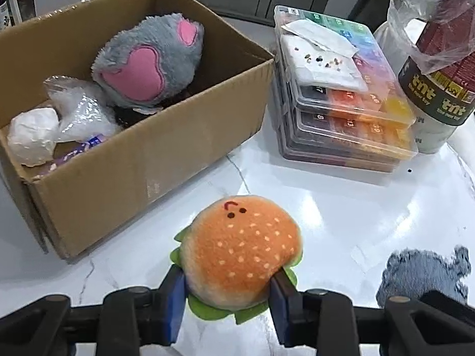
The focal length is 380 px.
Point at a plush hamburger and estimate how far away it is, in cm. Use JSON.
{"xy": [241, 255], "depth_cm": 13.9}
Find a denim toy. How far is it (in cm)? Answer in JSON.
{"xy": [426, 270], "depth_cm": 17.7}
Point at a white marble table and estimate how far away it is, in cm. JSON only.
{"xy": [335, 212], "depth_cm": 32.5}
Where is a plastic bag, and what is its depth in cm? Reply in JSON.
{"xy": [462, 49], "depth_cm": 27.5}
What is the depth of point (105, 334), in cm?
7.7
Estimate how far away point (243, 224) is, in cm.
14.6
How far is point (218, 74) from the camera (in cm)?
32.4
